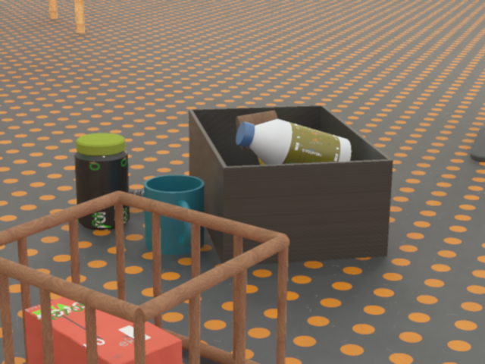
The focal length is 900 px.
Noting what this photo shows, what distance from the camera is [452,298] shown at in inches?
38.02

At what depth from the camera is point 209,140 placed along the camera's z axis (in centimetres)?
112.0

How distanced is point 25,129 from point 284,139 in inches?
28.09

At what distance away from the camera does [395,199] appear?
128.7 cm

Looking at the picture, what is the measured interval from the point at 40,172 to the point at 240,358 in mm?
759

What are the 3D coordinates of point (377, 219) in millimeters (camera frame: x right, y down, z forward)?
(159, 44, 1062)

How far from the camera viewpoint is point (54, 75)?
216.2cm

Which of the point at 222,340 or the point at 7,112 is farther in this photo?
the point at 7,112

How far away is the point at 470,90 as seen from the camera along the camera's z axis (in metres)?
2.039

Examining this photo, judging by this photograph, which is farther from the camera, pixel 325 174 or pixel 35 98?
pixel 35 98

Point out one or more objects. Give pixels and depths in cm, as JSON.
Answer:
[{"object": "bottle", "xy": [292, 143], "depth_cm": 110.8}]

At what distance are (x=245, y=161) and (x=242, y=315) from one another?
0.628 metres

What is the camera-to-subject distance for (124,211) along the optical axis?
1.158 metres

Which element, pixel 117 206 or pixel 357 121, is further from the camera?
pixel 357 121

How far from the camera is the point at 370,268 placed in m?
1.044

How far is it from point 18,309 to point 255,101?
41.28 inches

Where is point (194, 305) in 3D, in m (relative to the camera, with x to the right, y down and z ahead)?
(-0.035, 0.091, 0.655)

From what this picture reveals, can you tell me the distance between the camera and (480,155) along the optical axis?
58.08 inches
